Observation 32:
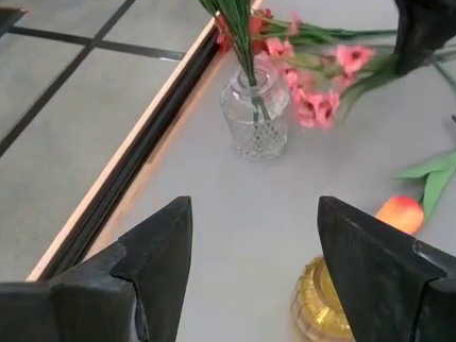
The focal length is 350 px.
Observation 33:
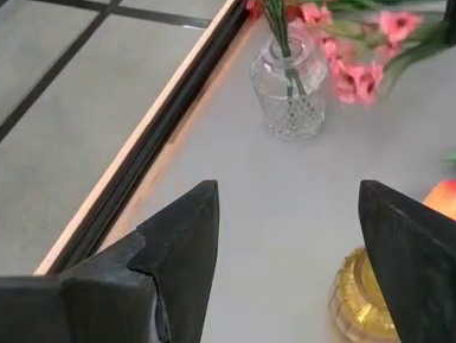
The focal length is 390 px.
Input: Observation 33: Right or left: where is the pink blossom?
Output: right
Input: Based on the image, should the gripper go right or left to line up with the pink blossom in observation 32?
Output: right
